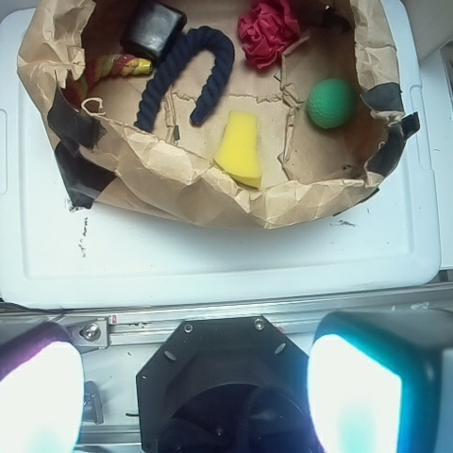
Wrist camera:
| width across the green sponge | 3.9 centimetres |
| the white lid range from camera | 27.8 centimetres |
